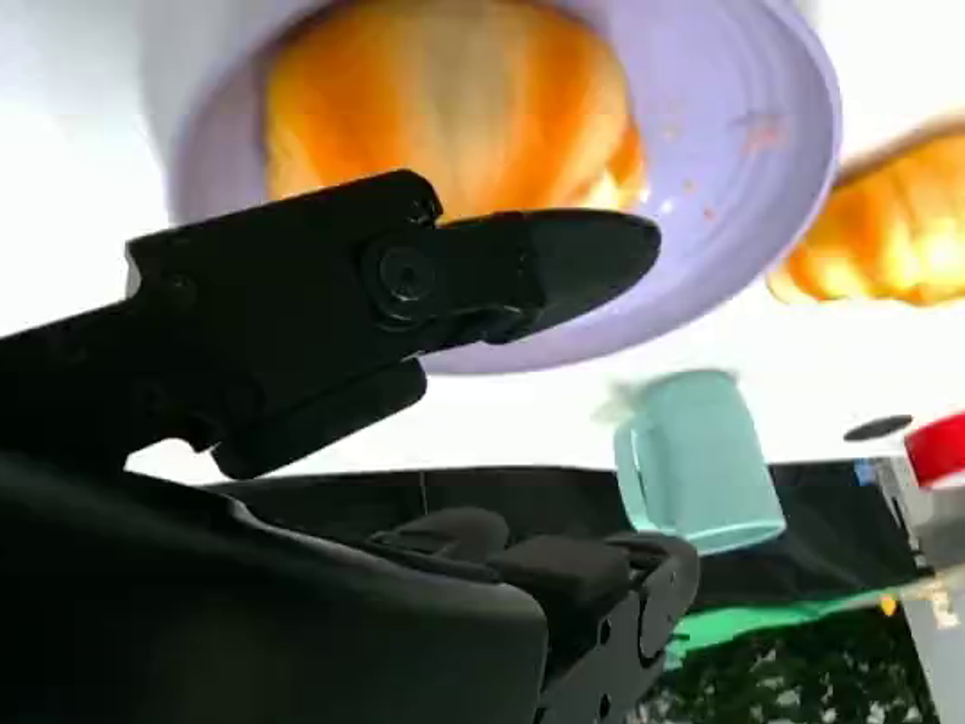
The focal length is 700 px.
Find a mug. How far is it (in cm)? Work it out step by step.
Position in the image: (694, 478)
Edge pixels: (620, 489), (758, 445)
Size in pixels = √((758 - 620)² + (489 - 445)²) = 145 px
True size ≈ 8.3 cm
Distance from the camera = focal length × true size / size in pixels = 700 × 8.3 / 145 = 40.1 cm
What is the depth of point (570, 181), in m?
0.172
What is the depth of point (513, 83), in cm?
15.4
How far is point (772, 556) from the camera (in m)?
0.918
